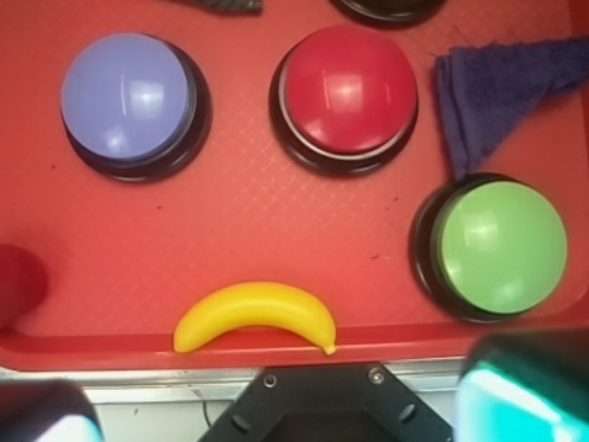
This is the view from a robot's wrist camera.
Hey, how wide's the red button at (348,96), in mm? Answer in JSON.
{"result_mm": 74}

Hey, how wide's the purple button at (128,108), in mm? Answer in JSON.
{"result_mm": 71}

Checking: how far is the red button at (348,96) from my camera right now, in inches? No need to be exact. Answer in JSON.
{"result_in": 10}

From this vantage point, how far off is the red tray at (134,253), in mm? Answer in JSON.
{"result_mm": 282}

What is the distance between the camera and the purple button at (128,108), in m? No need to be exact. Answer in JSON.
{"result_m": 0.25}

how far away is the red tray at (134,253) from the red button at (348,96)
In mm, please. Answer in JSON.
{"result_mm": 151}

